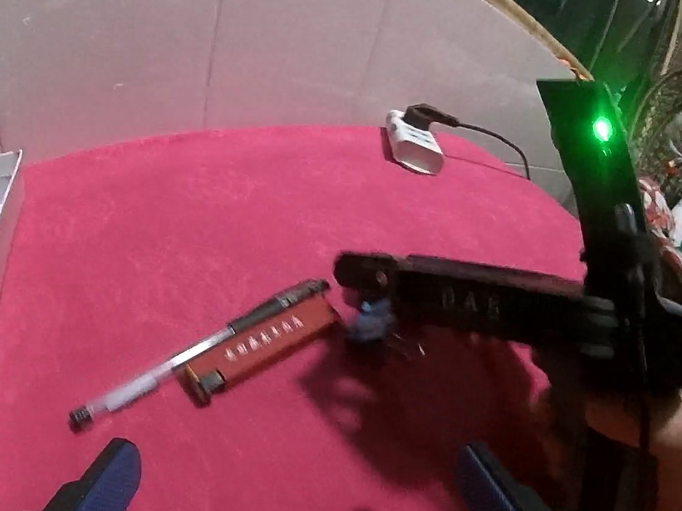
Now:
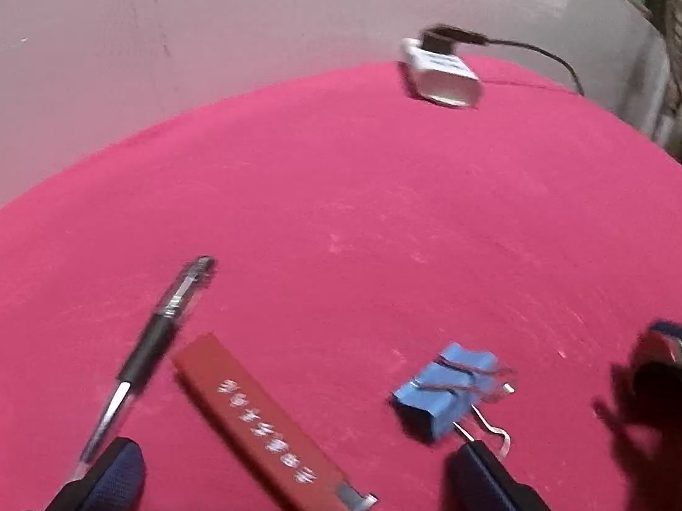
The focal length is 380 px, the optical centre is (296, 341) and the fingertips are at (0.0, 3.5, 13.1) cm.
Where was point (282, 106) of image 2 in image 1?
[288, 145]
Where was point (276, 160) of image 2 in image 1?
[282, 187]
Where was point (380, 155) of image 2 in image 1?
[357, 199]
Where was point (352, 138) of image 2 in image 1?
[338, 183]
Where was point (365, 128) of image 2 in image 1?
[348, 177]
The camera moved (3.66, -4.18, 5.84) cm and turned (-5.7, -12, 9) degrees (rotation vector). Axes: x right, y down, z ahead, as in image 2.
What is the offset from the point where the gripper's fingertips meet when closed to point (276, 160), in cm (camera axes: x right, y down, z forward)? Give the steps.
In image 1: (282, 187)
Lens distortion: significant, but it mostly cancels in the depth
Without the rotation = (282, 187) rotated by (5.7, 12, -9) degrees = (335, 138)
Disparity in x = 335 − 276 = 59 px
Pixels from centre = 335 − 296 = 39 px
Depth = (focal length × move right − pixels from centre × move ahead) / disparity = (380 × 3.66 − 39 × 5.84) / 59 = (1390.8 − 227.76) / 59 = 1163.04 / 59 = 19.7 cm
Right of the camera ≈ -1.2 cm
Down from the camera ≈ -10.2 cm
Offset = (right, down, depth) − fingertips = (-1.2, -10.2, 19.7) − (0.0, 3.5, 13.1) = (-1.2, -13.7, 6.6) cm
Between the fingers? no
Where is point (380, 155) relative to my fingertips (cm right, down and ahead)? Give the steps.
In image 1: (357, 199)
Lens distortion: too large to triangulate
Depth ≈ 20.1 cm
Right of the camera ≈ 4.9 cm
Down from the camera ≈ -11.0 cm
Offset = (right, down, depth) − fingertips = (4.9, -11.0, 20.1) − (0.0, 3.5, 13.1) = (4.9, -14.5, 7.0) cm
Between the fingers? no
